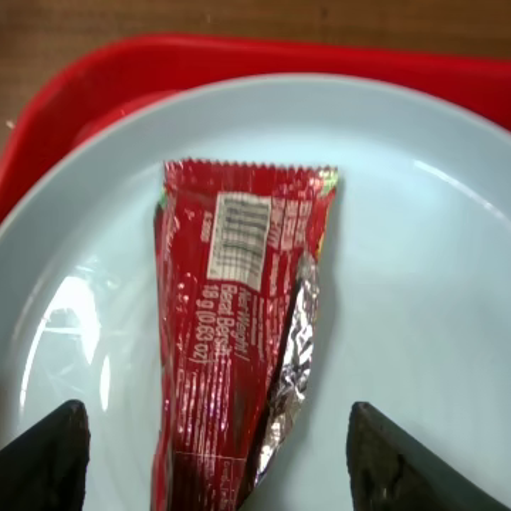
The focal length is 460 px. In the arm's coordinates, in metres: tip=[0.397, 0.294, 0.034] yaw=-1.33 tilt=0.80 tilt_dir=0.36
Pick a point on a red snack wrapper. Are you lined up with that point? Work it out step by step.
Red snack wrapper: pixel (242, 213)
Spot straight below the gripper: (230, 424)
Error right in the image ≈ 0.004 m
Error up in the image ≈ 0.062 m
Image right, in the arm's axes = (cos(yaw), sin(yaw)) = (cos(-1.33), sin(-1.33)) = (0.238, -0.971)
Image up, in the arm's axes = (-sin(yaw), cos(yaw)) = (0.971, 0.238)
Move = error right · image right + error up · image up = 0.004 · (0.238, -0.971) + 0.062 · (0.971, 0.238) = (0.061, 0.011) m
Target = tip + move = (0.397, 0.294) + (0.061, 0.011) = (0.458, 0.305) m
Distance to move = √(0.061² + 0.011²) = 0.062 m
Lined up (within 0.02 m)? 0.062 ≥ 0.02, so no
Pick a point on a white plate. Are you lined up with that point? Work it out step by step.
White plate: pixel (497, 327)
Spot straight below the gripper: (230, 424)
Error right in the image ≈ 0.078 m
Error up in the image ≈ 0.028 m
Image right, in the arm's axes = (cos(yaw), sin(yaw)) = (cos(-1.33), sin(-1.33)) = (0.238, -0.971)
Image up, in the arm's axes = (-sin(yaw), cos(yaw)) = (0.971, 0.238)
Move = error right · image right + error up · image up = 0.078 · (0.238, -0.971) + 0.028 · (0.971, 0.238) = (0.046, -0.069) m
Target = tip + move = (0.397, 0.294) + (0.046, -0.069) = (0.443, 0.225) m
Distance to move = √(0.046² + (-0.069)²) = 0.083 m
Lined up (within 0.02 m)? 0.083 ≥ 0.02, so no
